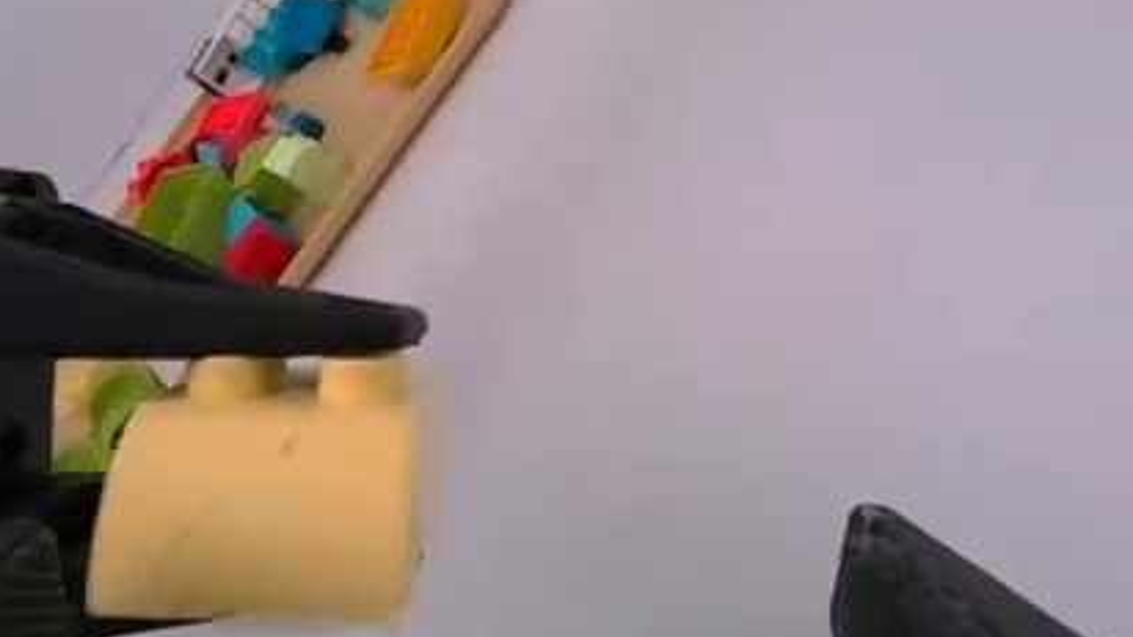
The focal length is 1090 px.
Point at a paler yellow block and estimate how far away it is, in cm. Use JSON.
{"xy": [252, 500], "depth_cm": 11.0}
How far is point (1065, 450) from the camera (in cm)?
24.4
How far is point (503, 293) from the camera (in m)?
0.418
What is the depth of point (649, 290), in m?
0.363
